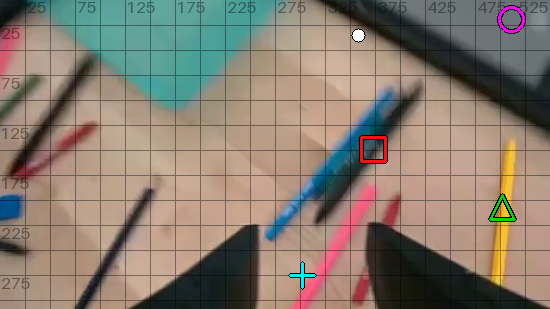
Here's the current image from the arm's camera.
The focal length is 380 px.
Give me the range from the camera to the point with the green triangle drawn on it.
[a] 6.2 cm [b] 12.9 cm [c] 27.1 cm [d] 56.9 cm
c
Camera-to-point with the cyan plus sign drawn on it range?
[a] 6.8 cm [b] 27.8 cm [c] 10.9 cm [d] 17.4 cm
b
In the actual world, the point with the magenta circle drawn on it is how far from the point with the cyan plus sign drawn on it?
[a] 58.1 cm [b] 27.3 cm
b
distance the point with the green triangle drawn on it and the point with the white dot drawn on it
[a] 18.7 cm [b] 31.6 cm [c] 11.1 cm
a
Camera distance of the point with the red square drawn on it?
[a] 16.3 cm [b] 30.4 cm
b
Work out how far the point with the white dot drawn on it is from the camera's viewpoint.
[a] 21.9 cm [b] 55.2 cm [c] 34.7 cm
c
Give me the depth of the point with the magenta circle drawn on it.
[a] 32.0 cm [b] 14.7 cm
a
